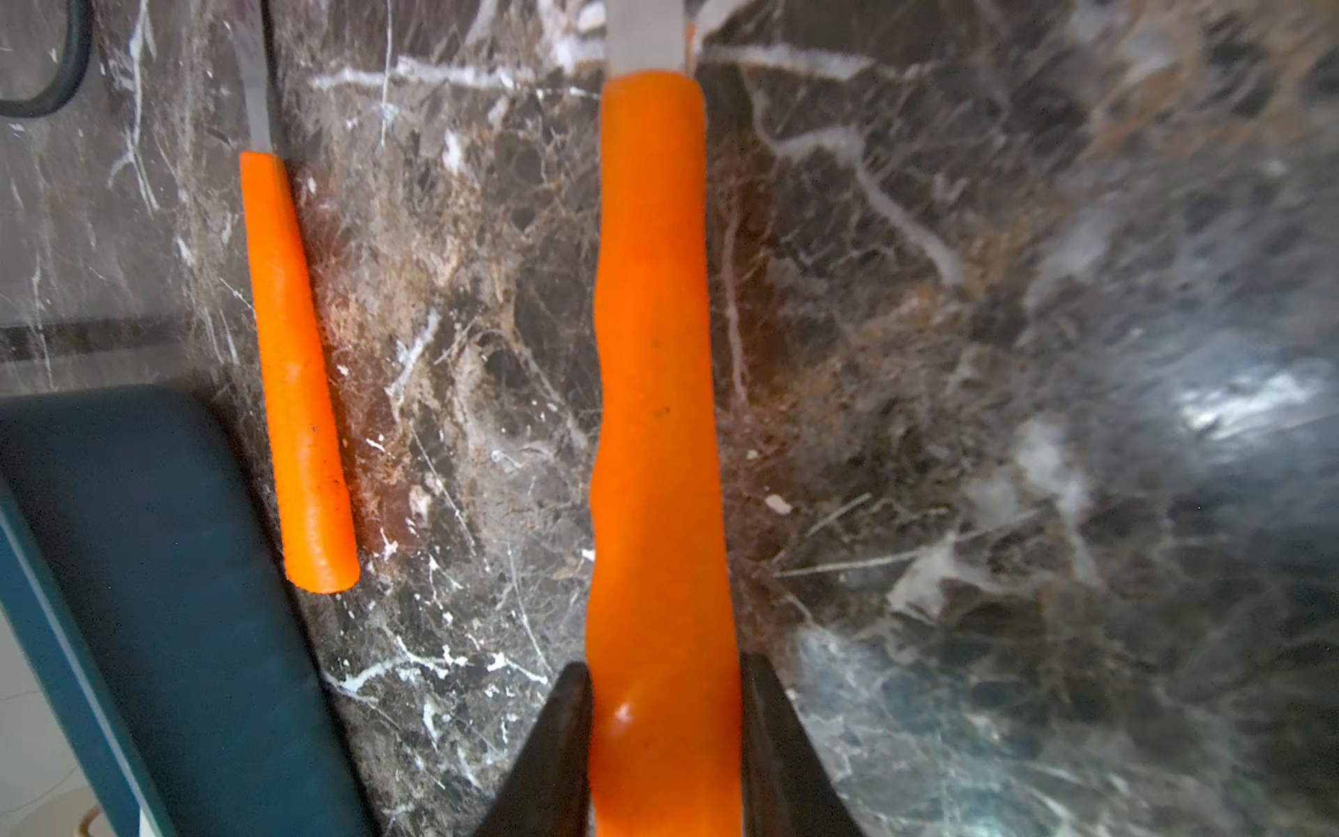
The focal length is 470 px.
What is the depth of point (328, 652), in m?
0.25
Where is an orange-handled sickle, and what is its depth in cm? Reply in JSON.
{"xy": [300, 413], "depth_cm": 16.3}
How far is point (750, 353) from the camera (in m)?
0.10
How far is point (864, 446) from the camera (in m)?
0.09
